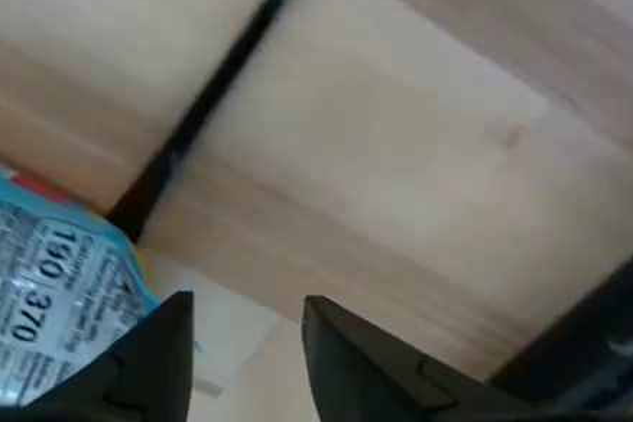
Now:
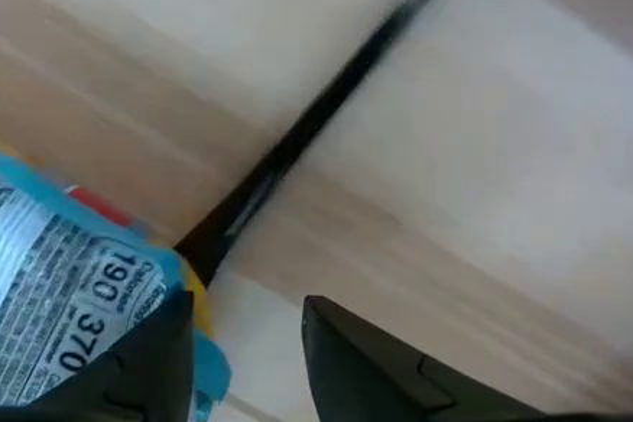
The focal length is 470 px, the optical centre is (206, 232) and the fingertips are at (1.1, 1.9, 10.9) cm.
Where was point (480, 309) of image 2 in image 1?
[369, 271]
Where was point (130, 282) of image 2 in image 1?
[76, 259]
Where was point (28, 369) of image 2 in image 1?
out of view
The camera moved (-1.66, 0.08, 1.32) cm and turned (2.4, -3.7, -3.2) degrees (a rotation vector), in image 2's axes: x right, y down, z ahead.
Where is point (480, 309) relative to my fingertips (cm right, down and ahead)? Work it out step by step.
Match in image 1: (369, 271)
Lens distortion: small
Without the rotation = (369, 271) rotated by (-2.4, 3.7, 3.2) degrees = (402, 302)
Disparity in x = 402 - 480 = -78 px
Pixels from centre = 402 - 206 = 196 px
Depth = (focal length × move right - pixels from centre × move ahead) / disparity = (470 × (-1.66) - 196 × 1.32) / (-78) = (-780.2 - 258.72) / (-78) = -1038.92 / (-78) = 13.3 cm
Right of the camera = (x - centre x) × depth / focal length = (480 - 206) × 13.3 / 470 = 7.8 cm
Down from the camera = (y - centre y) × depth / focal length = (309 - 232) × 13.3 / 470 = 2.2 cm
From the fingertips = (right, down, depth) - fingertips = (7.8, 2.2, 13.3) - (1.1, 1.9, 10.9) = (6.7, 0.3, 2.4) cm
Between the fingers? no
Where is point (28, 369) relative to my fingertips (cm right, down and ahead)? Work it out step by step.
Match in image 1: out of view, so can't triangulate
Estimated depth ≈ 10.3 cm
Right of the camera = (x - centre x) × depth / focal length = (28 - 206) × 10.3 / 470 = -3.9 cm
Down from the camera = (y - centre y) × depth / focal length = (369 - 232) × 10.3 / 470 = 3.0 cm
From the fingertips = (right, down, depth) - fingertips = (-3.9, 3.0, 10.3) - (1.1, 1.9, 10.9) = (-5.0, 1.1, -0.6) cm
Between the fingers? maybe
